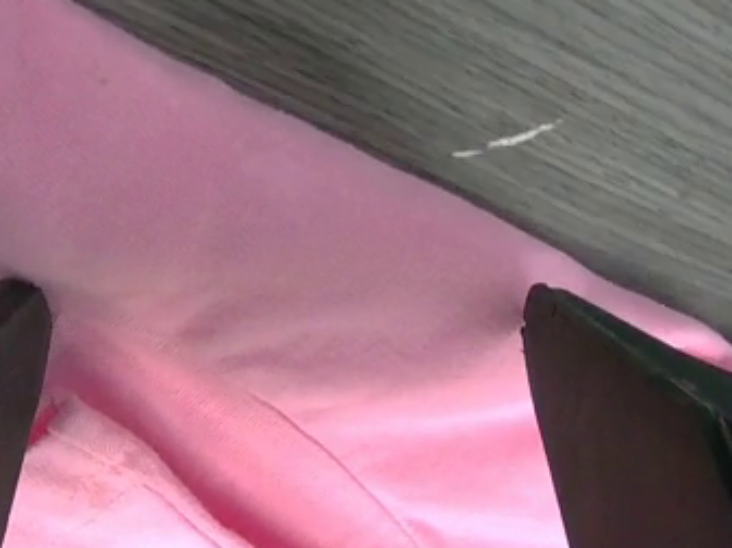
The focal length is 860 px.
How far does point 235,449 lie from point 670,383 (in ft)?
0.291

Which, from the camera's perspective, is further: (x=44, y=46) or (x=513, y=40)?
(x=513, y=40)

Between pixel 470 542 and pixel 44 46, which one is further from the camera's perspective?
pixel 470 542

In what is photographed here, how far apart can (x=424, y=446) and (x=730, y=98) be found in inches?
3.82

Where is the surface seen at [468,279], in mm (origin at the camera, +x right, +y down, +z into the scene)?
(19, 1, 162)

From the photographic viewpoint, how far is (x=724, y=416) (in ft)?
0.301

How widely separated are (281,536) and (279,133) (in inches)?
3.24

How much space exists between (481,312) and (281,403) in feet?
0.135

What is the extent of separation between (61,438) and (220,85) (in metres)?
0.068

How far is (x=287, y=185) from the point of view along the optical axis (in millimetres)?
146

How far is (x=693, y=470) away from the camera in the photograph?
92mm

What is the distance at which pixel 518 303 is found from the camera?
16.7 centimetres

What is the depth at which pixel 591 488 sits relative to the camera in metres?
0.123

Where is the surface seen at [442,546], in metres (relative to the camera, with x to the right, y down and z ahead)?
(0.016, 0.058, 0.188)

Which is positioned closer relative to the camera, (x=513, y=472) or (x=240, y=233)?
(x=240, y=233)

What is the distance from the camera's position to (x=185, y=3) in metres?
0.138

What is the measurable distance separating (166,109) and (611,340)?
0.247 ft

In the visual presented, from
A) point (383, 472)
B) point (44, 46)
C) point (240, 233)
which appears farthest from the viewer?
point (383, 472)

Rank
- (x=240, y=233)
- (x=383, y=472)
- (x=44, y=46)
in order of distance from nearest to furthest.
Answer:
(x=44, y=46) < (x=240, y=233) < (x=383, y=472)

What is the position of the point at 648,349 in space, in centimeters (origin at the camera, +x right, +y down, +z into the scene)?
(3.6, 0.9, 11.4)

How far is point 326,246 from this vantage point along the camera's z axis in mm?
151

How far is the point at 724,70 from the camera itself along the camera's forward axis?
17.9cm

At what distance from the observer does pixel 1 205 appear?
129mm
